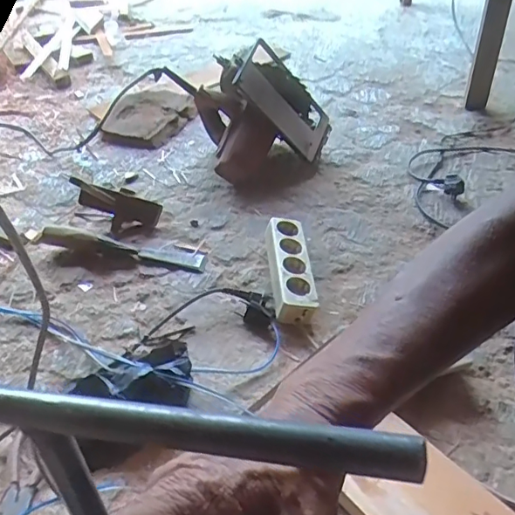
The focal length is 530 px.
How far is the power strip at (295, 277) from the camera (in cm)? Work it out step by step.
Endpoints: (284, 218), (299, 322)
Real size: about 16.5 cm
Apparent size = sqrt((299 - 284)^2 + (322 - 218)^2) = 105 px
Distance = focal length * real size / apparent size = 530 * 16.5 / 105 = 83.3 cm
